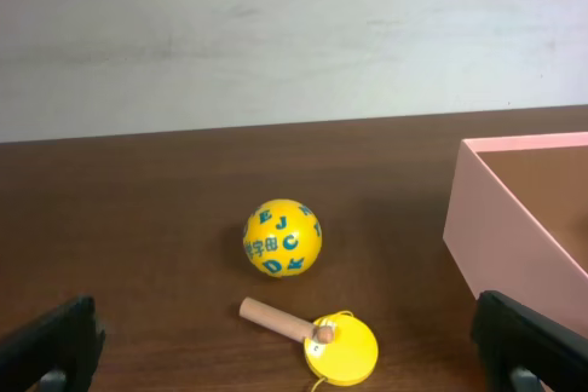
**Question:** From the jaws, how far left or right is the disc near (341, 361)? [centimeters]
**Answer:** Right by 3 centimeters.

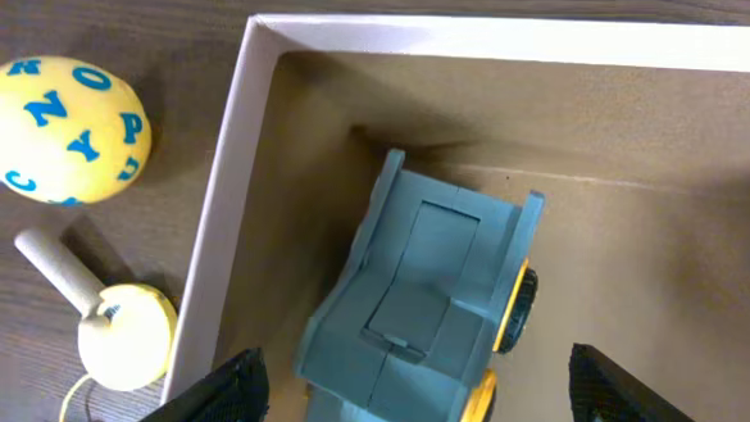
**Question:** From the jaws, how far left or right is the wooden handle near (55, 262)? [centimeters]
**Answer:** Left by 18 centimeters.

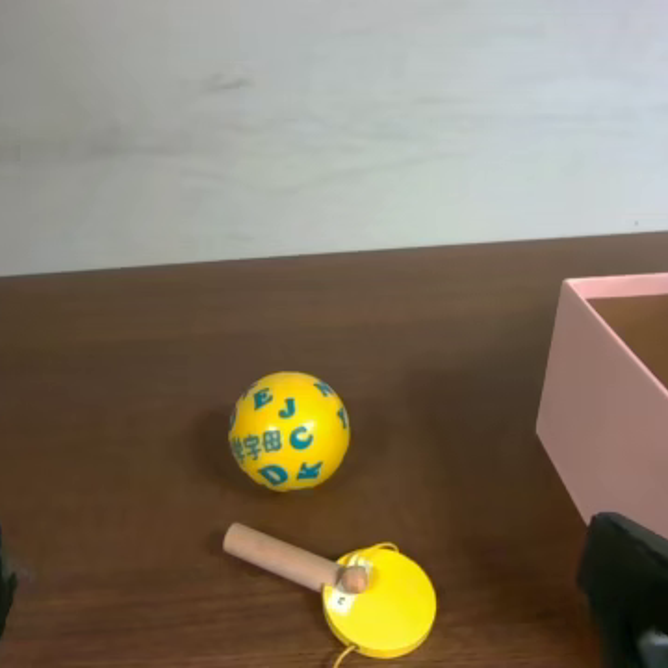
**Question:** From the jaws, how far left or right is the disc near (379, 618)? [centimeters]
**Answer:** Right by 3 centimeters.

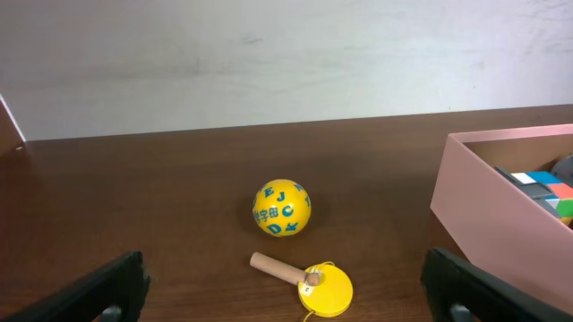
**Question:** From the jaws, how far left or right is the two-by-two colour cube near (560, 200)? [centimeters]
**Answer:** Right by 27 centimeters.

